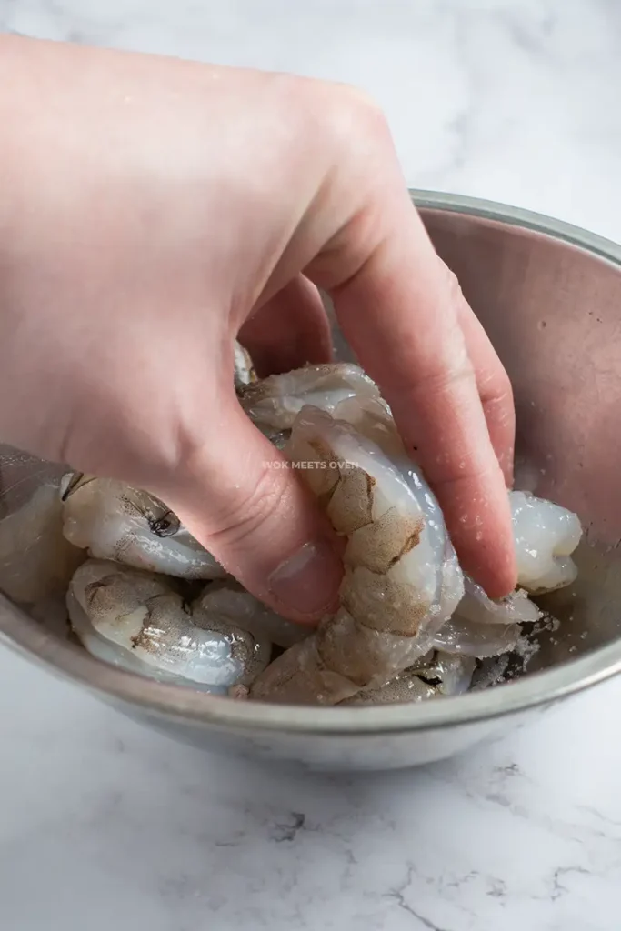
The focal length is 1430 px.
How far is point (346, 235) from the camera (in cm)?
27.2
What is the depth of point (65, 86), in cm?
23.2
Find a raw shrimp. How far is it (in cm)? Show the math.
Location: (374, 559)
Opposite edges: (354, 694), (376, 409)
Size in pixels = √((376 - 354)² + (694 - 409)²) = 286 px
Physical size ≈ 5.8 cm
Distance from the camera = focal length · physical size / size in pixels = 1430 · 5.8 / 286 = 29.0 cm
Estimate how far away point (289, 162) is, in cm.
24.8
